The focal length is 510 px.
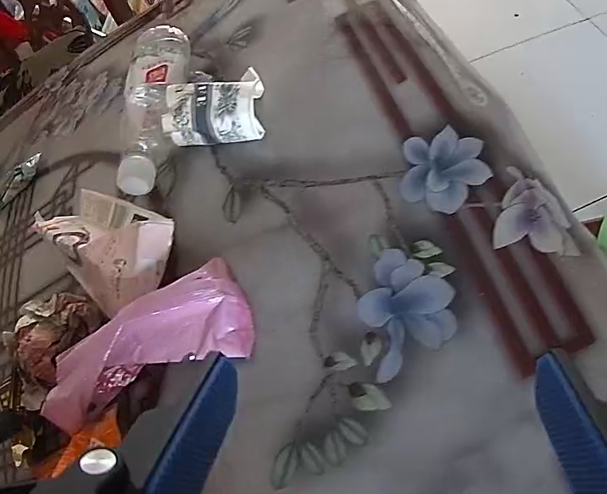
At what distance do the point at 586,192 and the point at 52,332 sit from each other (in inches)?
42.88

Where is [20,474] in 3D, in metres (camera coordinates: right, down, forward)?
(-0.235, 0.182, 0.332)

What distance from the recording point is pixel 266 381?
28.3 centimetres

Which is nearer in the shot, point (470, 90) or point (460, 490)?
point (460, 490)

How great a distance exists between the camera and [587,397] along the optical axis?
0.284 ft

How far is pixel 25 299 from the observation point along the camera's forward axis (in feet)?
1.41

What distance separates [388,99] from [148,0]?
1.47m

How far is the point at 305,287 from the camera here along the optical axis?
0.30m

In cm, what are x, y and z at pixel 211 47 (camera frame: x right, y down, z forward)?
(-10.3, -20.7, 49.8)

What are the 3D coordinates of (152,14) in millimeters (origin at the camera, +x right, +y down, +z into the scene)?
(-219, -313, 623)

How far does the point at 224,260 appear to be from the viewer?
0.34m

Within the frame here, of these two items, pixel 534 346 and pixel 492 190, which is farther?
pixel 492 190

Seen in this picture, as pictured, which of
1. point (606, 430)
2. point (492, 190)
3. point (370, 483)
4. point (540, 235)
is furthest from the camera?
point (492, 190)

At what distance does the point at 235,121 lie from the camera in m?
0.37

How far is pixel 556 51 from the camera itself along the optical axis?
4.091 ft

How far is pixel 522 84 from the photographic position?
1.24 m

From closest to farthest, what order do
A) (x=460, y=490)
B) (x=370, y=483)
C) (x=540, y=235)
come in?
1. (x=460, y=490)
2. (x=370, y=483)
3. (x=540, y=235)

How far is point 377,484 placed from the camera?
0.23 metres

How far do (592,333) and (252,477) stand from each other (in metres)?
0.20

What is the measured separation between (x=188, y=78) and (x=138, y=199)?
14.5 centimetres

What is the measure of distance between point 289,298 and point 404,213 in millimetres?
86

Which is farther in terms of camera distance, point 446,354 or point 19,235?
point 19,235

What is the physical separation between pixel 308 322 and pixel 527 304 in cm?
12.3
